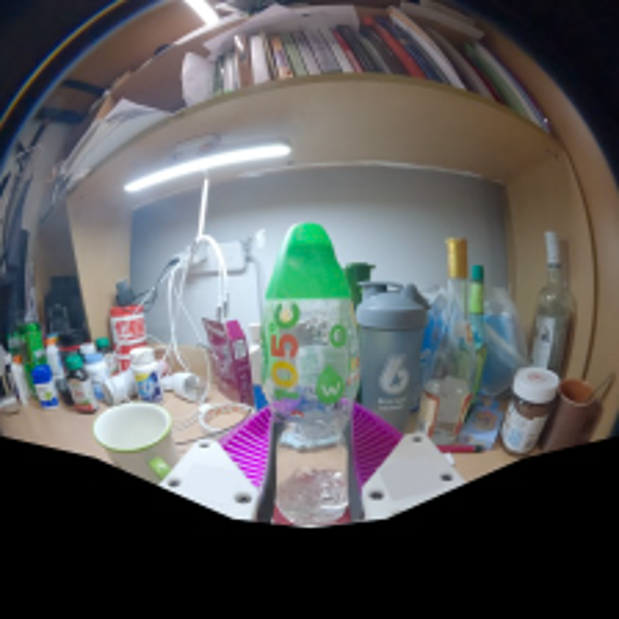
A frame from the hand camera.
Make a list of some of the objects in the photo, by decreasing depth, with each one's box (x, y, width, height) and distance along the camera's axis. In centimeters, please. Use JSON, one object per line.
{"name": "purple box", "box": [202, 318, 52, 88], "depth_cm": 38.6}
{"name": "white LED light", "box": [124, 144, 166, 49], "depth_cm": 27.6}
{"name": "gray shaker bottle", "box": [356, 282, 72, 149], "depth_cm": 25.8}
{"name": "clear glass bottle", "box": [420, 238, 58, 207], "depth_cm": 25.3}
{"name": "white mug", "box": [94, 401, 86, 83], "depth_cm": 19.9}

